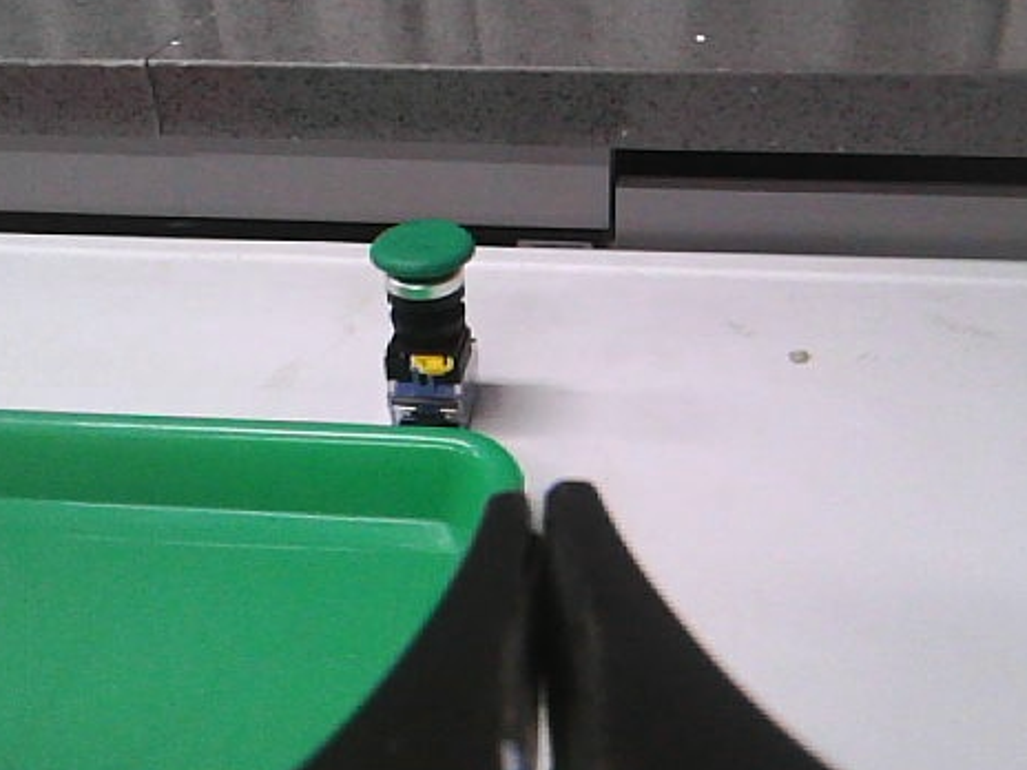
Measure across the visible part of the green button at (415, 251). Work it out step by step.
Actual size ≈ 3.7 cm
Edge pixels: (370, 251), (472, 251)
Size in the image = 472 - 370 = 102 px
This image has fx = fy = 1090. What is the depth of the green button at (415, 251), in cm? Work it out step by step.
Distance from the camera = focal length × actual size / size in the image = 1090 × 3.7 / 102 = 39.5 cm
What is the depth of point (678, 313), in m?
0.497
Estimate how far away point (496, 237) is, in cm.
56.9
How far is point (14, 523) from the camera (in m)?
0.382
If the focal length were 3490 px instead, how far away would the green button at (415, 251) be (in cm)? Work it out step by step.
Distance from the camera = focal length × actual size / size in the image = 3490 × 3.7 / 102 = 126.6 cm
